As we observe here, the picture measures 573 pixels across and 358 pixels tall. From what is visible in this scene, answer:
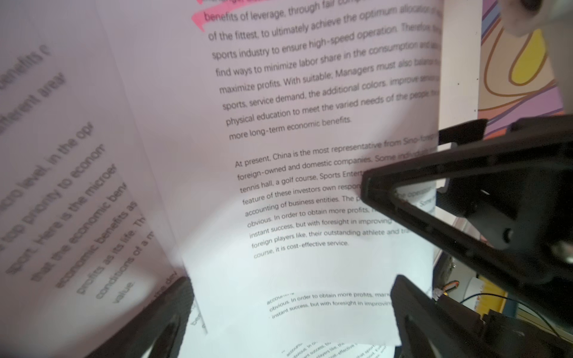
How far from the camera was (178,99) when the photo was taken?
3.08 inches

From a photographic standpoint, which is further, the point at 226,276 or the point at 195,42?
the point at 226,276

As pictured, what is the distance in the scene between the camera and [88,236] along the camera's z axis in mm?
70

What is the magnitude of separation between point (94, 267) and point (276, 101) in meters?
0.092

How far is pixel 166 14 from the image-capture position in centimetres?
7.2

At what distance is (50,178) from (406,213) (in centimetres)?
14.3

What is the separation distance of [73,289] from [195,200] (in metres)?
0.047

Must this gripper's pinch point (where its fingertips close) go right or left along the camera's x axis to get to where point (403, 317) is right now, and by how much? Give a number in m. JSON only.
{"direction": "right", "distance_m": 0.050}

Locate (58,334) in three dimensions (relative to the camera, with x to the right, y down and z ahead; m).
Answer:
(-0.080, 0.051, 0.070)

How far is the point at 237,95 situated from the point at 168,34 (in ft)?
0.098

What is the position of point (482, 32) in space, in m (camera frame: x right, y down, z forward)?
(0.306, -0.211, 0.314)

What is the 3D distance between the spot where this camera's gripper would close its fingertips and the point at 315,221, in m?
0.037

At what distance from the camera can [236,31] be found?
81 millimetres

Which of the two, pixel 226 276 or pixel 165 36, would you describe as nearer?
pixel 165 36

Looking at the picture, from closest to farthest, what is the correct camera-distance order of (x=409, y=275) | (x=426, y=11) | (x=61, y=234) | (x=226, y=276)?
(x=61, y=234) → (x=426, y=11) → (x=226, y=276) → (x=409, y=275)

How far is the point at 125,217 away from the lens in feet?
0.247

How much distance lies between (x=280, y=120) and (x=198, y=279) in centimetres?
8.4

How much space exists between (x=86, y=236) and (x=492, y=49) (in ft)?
1.680

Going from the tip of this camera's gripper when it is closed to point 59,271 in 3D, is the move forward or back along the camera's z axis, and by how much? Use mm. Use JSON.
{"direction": "back", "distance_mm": 27}

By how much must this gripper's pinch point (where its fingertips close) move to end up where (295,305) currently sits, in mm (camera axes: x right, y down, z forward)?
(6, 31, 42)

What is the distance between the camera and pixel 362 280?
130 mm

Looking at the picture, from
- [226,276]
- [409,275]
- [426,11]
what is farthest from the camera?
[409,275]

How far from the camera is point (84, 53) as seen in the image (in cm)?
6.2

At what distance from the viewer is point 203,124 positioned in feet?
0.279

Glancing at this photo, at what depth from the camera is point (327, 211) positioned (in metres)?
0.113

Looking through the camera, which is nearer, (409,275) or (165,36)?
(165,36)

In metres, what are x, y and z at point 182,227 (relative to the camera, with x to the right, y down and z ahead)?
(-0.047, 0.022, 0.090)
